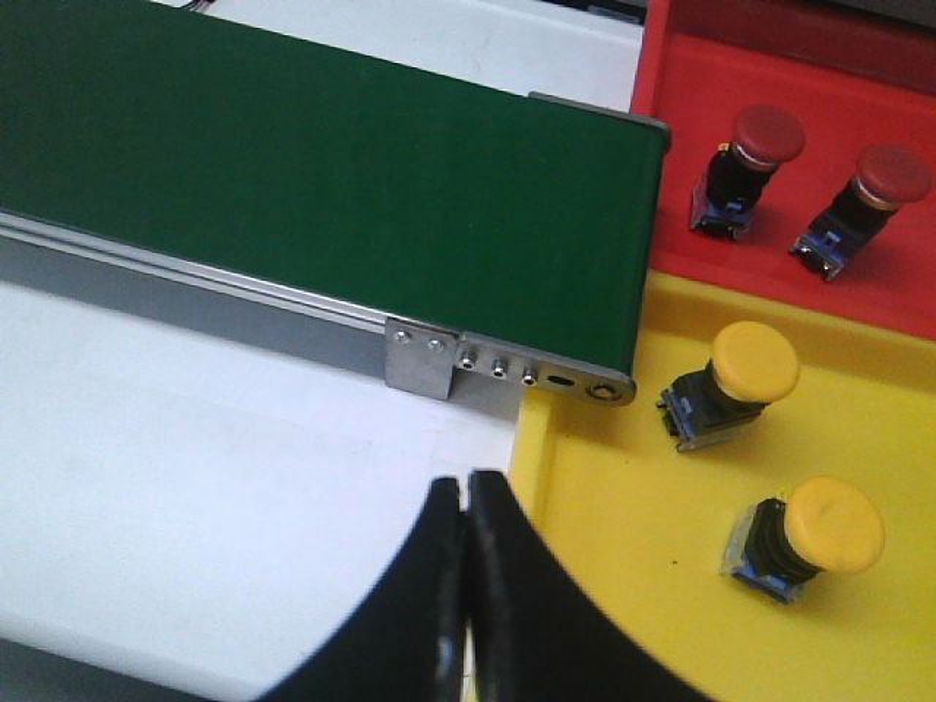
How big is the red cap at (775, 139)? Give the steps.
True span: about 3.6 cm
Endpoints: (744, 108), (792, 157)
Apparent span = sqrt((792 - 744)^2 + (157 - 108)^2) = 69 px
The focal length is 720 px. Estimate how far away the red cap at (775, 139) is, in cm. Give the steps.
Depth = focal length * true span / apparent span = 720 * 3.6 / 69 = 37.6 cm
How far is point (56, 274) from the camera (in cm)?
38.6
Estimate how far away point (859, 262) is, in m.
0.432
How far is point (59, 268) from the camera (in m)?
0.388
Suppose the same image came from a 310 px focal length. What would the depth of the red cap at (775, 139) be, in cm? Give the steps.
Depth = focal length * true span / apparent span = 310 * 3.6 / 69 = 16.2 cm
